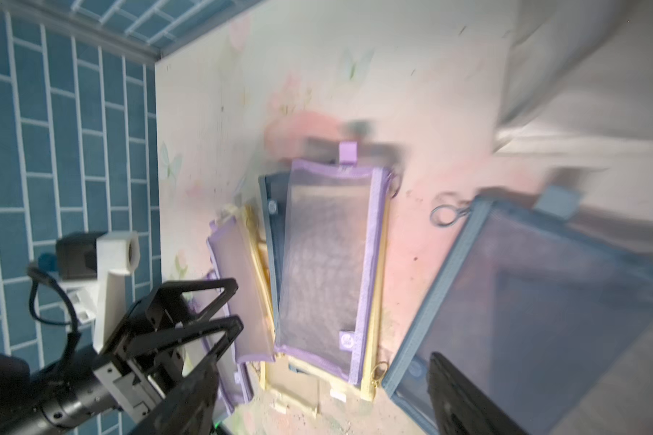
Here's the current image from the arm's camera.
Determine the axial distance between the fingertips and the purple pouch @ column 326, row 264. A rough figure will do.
approximately 18 centimetres
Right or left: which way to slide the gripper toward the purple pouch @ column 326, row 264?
right
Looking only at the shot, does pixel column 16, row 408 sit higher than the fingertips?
no
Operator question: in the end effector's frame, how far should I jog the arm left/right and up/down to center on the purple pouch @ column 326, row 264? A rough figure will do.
1 centimetre right, then 8 centimetres down
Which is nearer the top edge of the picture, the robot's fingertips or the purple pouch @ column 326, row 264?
the purple pouch @ column 326, row 264
